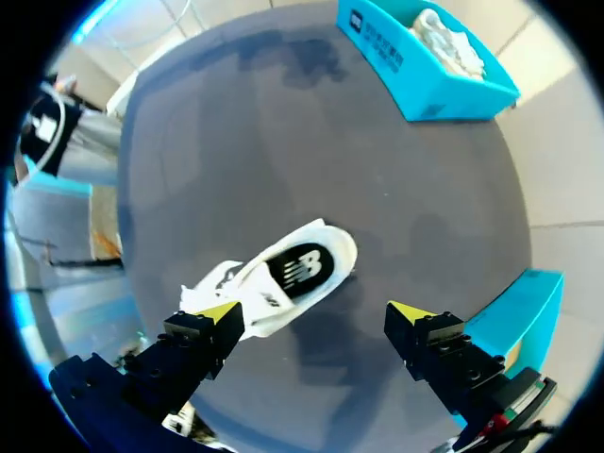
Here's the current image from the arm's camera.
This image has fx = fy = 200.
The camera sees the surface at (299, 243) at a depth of 0.206 m.
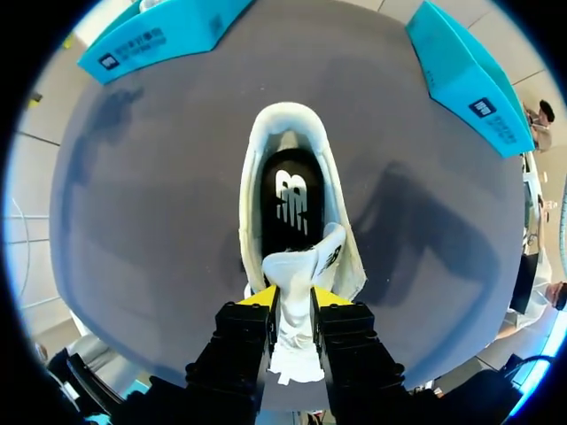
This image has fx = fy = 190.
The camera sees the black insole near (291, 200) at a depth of 0.171 m.
